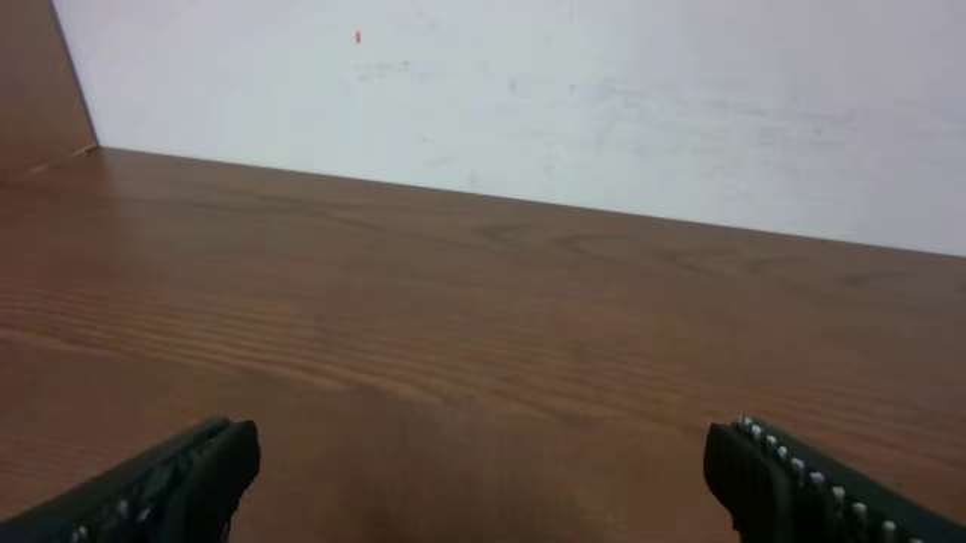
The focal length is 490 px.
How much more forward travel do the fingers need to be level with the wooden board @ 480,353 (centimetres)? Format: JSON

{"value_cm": 22.9}

